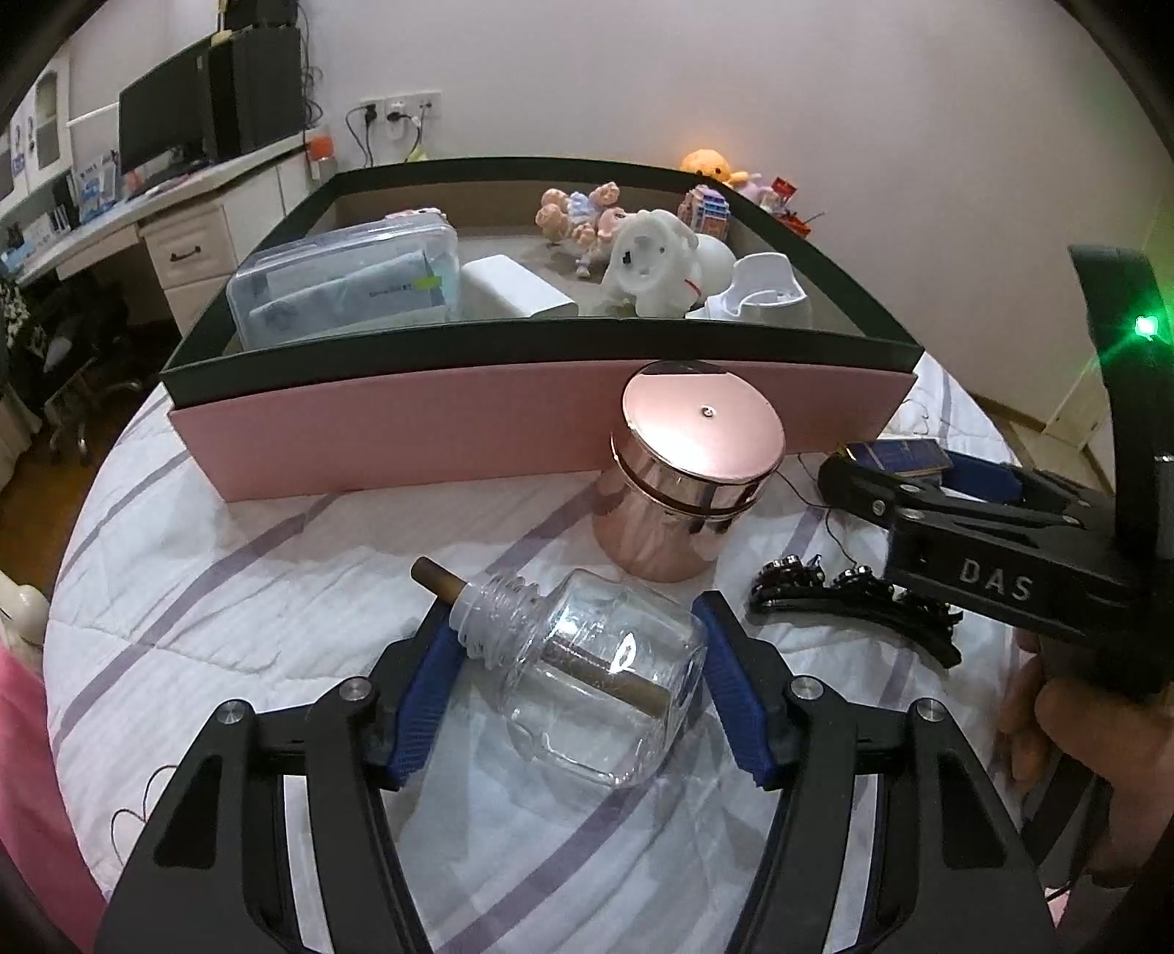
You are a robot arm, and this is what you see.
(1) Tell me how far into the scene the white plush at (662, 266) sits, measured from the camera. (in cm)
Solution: 18.5
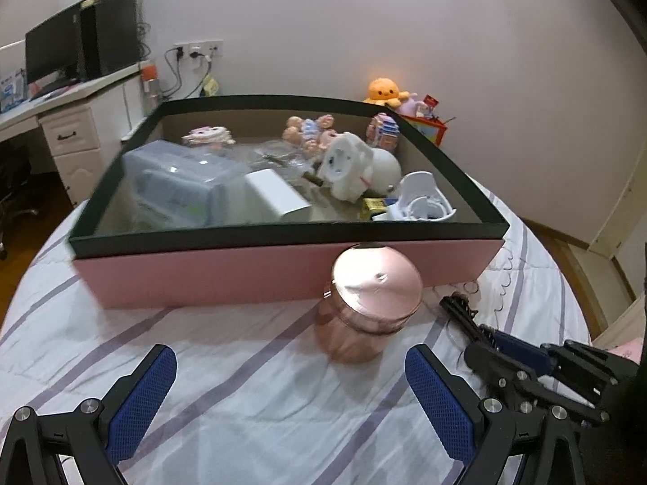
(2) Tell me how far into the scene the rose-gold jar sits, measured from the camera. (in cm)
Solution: 11.7
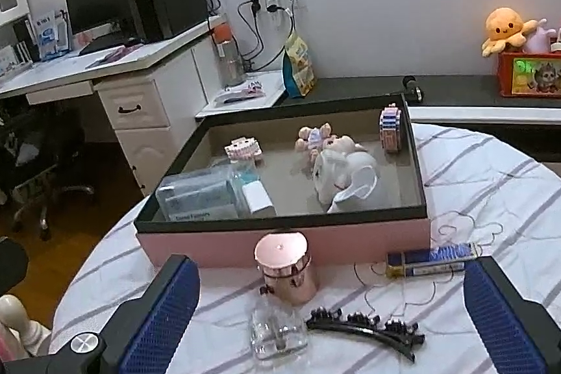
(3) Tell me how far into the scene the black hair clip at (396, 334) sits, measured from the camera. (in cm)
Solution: 27.1
